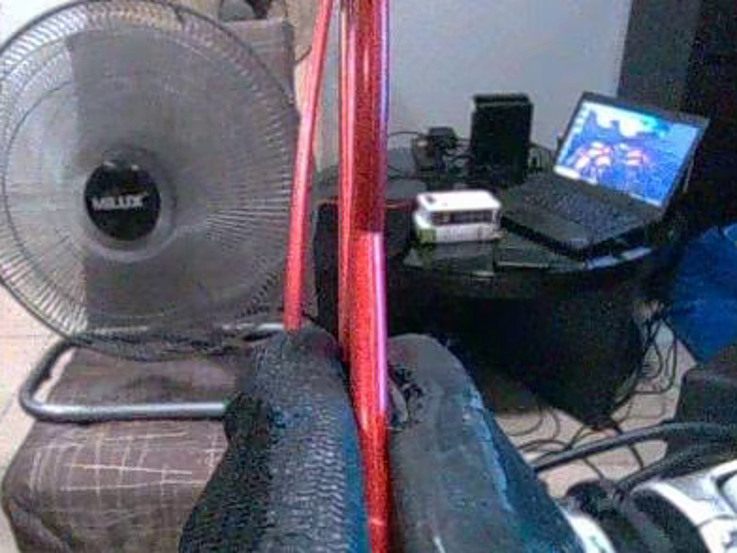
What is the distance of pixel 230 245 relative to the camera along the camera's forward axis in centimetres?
95.6

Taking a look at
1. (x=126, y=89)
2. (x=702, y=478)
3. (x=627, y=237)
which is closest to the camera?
(x=702, y=478)

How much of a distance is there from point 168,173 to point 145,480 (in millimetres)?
395

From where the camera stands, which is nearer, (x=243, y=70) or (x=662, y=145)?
(x=243, y=70)

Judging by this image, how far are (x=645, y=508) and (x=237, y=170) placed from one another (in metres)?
0.69

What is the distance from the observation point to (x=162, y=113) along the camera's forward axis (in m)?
0.89

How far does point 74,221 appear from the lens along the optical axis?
91.7cm

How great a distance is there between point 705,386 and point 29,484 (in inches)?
44.06

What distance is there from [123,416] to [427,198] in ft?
2.72

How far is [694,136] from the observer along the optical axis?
1.57 m

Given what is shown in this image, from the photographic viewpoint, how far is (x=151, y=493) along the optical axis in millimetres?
954

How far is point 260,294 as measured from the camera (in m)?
1.02

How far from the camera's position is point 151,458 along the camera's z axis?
974 mm

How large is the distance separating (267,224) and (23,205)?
306mm

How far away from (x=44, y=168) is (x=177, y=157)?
0.17m

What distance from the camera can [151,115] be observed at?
0.89m

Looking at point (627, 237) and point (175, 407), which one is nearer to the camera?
point (175, 407)

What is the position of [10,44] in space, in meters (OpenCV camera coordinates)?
(-0.415, -0.270, 0.853)

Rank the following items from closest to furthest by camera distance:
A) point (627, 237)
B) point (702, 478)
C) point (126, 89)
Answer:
point (702, 478) → point (126, 89) → point (627, 237)

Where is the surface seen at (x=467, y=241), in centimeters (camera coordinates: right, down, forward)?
(19.7, -6.8, 157.3)

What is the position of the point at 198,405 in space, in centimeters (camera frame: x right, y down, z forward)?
(-23.0, 17.6, 101.0)

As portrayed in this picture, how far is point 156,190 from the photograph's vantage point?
0.90 m

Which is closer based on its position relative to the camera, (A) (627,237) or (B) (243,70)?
(B) (243,70)
